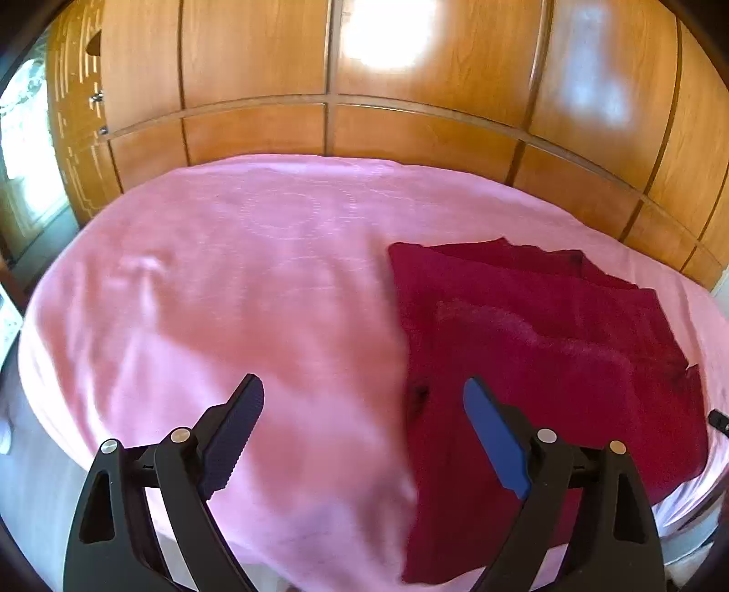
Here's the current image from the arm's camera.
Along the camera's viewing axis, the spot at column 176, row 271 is 11.1 inches out.
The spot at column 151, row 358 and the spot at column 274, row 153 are 19.5 inches apart.
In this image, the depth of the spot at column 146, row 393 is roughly 7.3 inches.
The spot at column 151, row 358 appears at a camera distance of 8.2 inches.
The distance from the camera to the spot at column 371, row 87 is 16.6 inches.
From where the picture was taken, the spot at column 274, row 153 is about 21.0 inches away.
